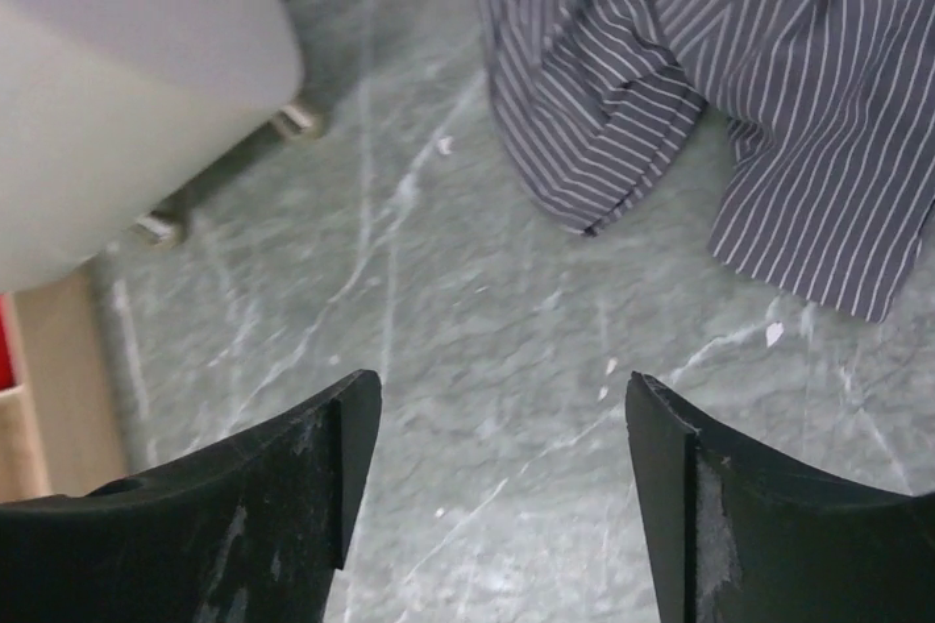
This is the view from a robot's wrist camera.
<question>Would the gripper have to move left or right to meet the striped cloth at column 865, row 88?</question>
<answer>right</answer>
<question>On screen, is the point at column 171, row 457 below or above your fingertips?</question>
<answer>below</answer>
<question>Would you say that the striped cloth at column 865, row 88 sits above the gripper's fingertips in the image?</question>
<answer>yes</answer>
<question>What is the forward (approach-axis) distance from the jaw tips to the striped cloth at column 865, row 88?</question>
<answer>14.2 centimetres</answer>
